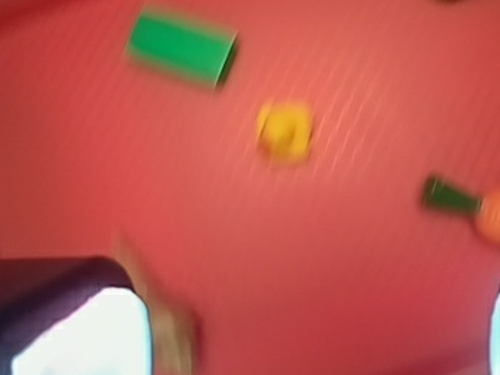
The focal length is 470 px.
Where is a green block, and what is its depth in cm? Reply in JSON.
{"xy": [191, 47], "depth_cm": 28.8}
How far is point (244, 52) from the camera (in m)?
0.30
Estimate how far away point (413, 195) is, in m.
0.28
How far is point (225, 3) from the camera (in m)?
0.30
